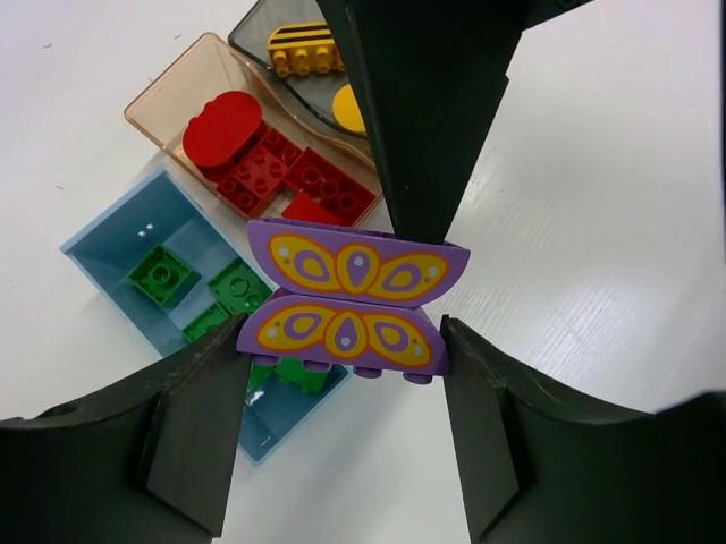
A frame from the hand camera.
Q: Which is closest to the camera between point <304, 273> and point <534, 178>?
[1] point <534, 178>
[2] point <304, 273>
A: [2] point <304, 273>
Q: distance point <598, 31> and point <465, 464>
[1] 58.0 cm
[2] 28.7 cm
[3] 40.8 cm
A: [3] 40.8 cm
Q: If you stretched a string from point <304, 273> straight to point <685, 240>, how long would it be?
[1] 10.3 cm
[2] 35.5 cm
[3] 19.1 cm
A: [2] 35.5 cm
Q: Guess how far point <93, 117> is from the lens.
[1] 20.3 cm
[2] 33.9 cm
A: [2] 33.9 cm
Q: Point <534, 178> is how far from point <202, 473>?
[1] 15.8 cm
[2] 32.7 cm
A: [2] 32.7 cm
